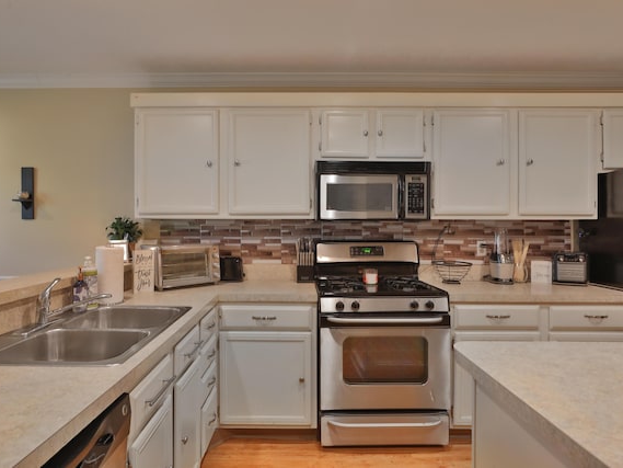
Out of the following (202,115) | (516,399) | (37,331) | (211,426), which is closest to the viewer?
(516,399)

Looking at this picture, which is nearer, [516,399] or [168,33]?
[516,399]

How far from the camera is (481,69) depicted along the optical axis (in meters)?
2.50

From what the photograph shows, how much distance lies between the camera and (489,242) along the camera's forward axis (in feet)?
8.64

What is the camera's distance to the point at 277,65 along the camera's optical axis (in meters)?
2.39

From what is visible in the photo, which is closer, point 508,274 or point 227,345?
point 227,345

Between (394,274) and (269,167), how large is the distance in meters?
1.17

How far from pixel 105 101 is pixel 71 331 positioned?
1.99 meters

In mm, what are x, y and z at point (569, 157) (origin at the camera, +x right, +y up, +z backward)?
(1717, 511, -2326)

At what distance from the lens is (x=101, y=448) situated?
748mm

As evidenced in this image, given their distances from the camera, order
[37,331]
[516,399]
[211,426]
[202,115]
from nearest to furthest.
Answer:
[516,399]
[37,331]
[211,426]
[202,115]

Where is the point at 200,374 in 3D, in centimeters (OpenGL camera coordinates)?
(-54, -68, -162)

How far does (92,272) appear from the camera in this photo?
1.56 m

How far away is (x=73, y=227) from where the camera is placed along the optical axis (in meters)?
2.55

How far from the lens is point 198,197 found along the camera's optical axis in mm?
2246

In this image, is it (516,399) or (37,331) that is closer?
(516,399)

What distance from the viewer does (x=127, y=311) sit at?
1.60m

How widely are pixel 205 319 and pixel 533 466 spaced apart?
1425mm

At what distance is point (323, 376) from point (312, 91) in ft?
6.56

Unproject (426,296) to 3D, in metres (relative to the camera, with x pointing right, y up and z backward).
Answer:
(0.66, -0.36, -1.98)

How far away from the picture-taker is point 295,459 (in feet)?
6.19

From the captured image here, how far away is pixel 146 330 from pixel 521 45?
266cm

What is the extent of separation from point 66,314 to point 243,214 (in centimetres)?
113
